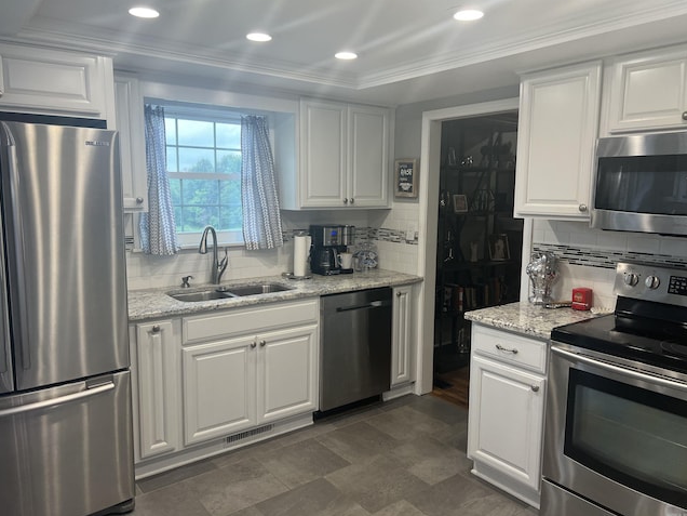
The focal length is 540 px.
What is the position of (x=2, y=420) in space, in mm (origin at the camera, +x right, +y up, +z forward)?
(-1399, -665, 2206)

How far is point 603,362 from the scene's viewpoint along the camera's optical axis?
2226 mm

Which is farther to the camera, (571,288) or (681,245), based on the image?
(571,288)

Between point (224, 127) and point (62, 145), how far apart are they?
1.59 m

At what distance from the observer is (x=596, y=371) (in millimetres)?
2255

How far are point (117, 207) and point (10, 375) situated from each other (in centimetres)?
82

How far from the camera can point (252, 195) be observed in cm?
373

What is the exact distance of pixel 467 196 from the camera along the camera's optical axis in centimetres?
463

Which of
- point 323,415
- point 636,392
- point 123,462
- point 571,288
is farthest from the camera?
point 323,415

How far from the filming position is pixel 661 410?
6.76 feet

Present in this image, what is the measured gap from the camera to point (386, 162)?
163 inches

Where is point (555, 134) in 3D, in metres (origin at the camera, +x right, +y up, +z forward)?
(1.09, 0.63, 2.75)

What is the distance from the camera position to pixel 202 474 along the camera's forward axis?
295cm

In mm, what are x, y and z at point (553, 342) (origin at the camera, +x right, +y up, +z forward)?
(948, -380, 2425)

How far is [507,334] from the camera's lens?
8.75 ft

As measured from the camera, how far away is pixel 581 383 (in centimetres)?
232

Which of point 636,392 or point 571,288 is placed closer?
point 636,392

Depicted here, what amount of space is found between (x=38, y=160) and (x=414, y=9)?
165 centimetres

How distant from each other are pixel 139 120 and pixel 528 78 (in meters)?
2.13

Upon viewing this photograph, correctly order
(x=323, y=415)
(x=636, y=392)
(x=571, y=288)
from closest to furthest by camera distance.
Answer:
(x=636, y=392), (x=571, y=288), (x=323, y=415)

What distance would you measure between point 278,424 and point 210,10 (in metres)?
2.39

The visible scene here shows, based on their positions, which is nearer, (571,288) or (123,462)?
(123,462)

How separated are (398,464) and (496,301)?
2.28 m
